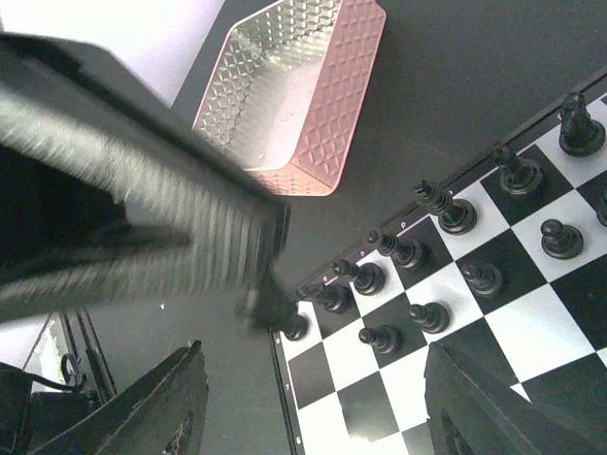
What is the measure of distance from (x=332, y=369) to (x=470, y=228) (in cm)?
11.2

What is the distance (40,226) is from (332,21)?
1.121 feet

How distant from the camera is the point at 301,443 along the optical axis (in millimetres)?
236

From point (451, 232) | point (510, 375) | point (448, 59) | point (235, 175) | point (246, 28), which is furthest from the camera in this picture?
point (246, 28)

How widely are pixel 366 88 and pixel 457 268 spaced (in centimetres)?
17.7

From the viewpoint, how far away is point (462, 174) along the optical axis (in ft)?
0.723

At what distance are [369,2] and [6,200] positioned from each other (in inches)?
12.05

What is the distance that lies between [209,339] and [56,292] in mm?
278

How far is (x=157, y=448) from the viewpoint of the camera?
0.221ft

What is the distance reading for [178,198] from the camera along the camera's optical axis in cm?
8.2

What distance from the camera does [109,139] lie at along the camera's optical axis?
78 millimetres

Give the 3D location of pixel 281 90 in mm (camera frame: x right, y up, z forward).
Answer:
(-22, 139, 408)

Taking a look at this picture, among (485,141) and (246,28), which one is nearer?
(485,141)

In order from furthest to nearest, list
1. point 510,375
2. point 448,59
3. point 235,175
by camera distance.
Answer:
1. point 448,59
2. point 510,375
3. point 235,175

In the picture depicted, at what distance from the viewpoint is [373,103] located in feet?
1.016

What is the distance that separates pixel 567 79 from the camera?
212 mm

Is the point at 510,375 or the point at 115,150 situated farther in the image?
the point at 510,375

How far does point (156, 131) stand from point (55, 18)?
617mm

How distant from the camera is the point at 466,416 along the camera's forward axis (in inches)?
2.82

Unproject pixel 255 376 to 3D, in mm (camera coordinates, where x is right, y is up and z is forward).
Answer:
(-36, -111, 301)

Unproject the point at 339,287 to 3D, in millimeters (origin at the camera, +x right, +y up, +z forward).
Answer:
(22, -37, 248)

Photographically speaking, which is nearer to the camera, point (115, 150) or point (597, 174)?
point (115, 150)

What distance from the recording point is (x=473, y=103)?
24.8 centimetres
